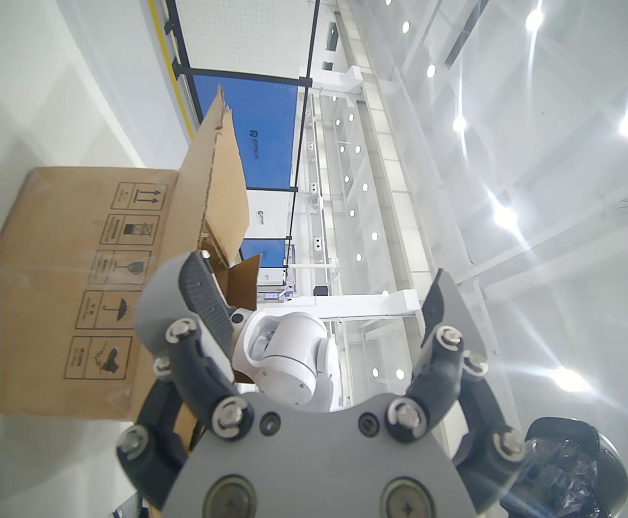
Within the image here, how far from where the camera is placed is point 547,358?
10.312ft

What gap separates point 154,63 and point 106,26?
543mm

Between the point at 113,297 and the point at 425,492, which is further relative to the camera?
the point at 113,297

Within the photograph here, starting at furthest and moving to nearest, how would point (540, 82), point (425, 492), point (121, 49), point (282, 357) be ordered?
1. point (540, 82)
2. point (121, 49)
3. point (282, 357)
4. point (425, 492)

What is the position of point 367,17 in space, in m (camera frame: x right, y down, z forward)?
(1.367, -7.117, 6.468)

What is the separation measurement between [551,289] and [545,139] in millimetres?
2083

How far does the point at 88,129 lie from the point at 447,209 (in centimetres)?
517.7

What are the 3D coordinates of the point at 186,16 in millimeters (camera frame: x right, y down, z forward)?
(-959, -1735, 1531)

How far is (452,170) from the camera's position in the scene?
14.718 ft

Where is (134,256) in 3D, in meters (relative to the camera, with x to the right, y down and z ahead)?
(-0.161, -0.002, 0.197)

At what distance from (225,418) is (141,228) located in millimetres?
215

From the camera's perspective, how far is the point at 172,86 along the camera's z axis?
180.4cm

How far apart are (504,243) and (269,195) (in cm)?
376.6

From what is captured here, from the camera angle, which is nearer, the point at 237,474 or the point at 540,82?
the point at 237,474

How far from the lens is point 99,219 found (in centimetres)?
20.5

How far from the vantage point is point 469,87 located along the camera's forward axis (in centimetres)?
396.3

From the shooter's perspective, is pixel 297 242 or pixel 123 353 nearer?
pixel 123 353

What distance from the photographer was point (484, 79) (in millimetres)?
3678

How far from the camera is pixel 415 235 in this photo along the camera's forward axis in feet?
16.94

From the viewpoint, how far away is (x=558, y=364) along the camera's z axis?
3.00 meters

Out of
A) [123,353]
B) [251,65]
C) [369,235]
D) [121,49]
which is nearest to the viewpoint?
[123,353]

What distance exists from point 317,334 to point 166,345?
25.7 centimetres

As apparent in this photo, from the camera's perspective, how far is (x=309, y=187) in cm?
729.6
